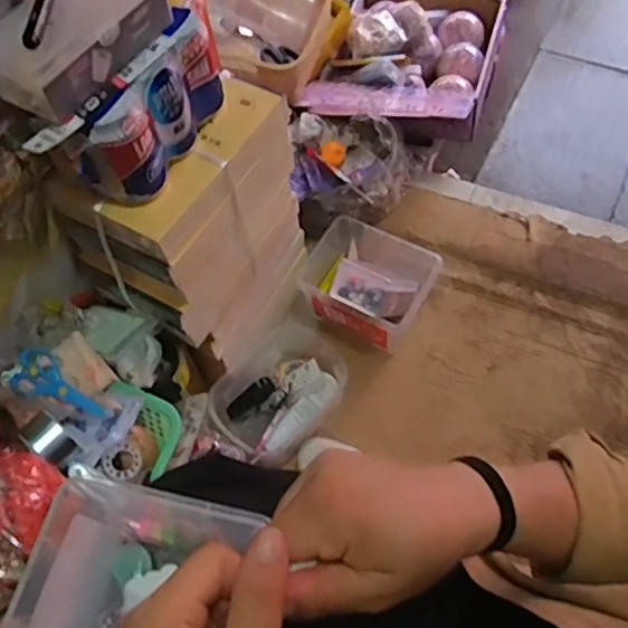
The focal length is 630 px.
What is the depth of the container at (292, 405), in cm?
98.2
